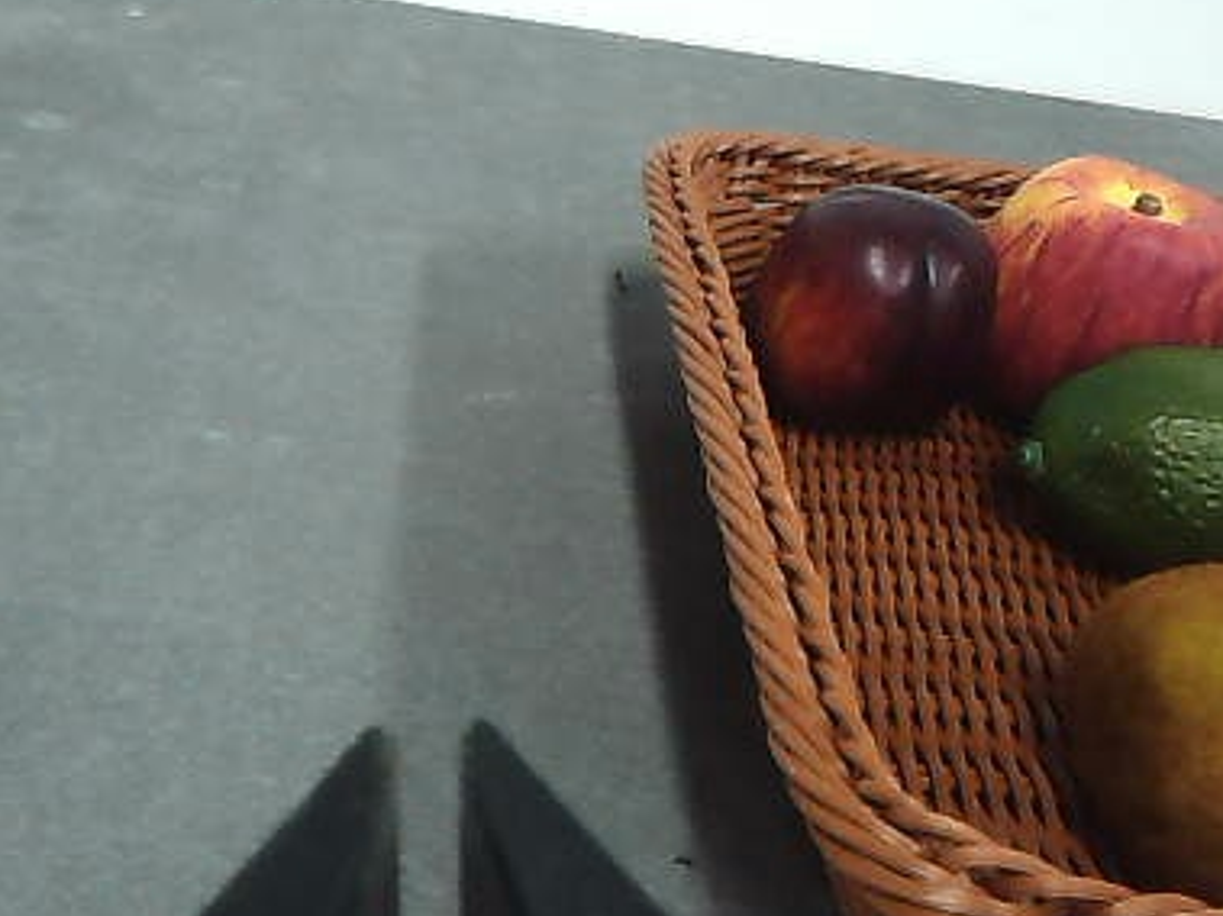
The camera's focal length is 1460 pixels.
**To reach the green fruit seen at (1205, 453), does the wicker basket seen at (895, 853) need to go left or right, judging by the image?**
right

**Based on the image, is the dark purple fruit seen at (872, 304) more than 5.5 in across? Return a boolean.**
False

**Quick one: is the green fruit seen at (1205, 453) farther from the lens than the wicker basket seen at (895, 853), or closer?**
farther

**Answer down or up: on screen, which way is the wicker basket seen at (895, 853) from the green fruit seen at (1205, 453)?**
down

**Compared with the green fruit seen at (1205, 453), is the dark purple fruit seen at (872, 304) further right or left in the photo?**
left

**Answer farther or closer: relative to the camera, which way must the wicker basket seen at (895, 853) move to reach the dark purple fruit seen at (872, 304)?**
farther

